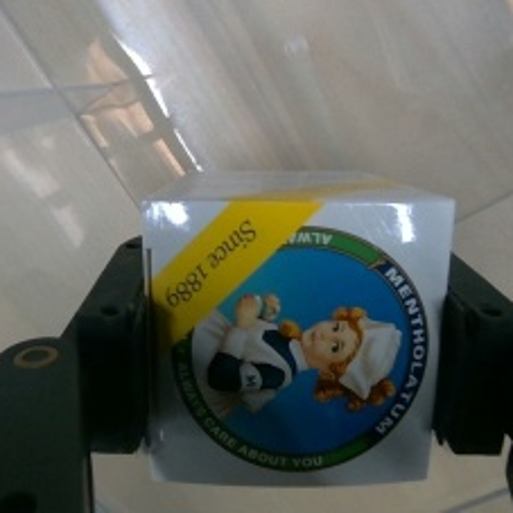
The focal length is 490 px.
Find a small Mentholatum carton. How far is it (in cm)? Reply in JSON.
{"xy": [299, 258], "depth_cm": 7.7}
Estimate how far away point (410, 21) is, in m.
0.139
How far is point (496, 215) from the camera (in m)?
0.157
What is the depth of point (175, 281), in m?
0.079
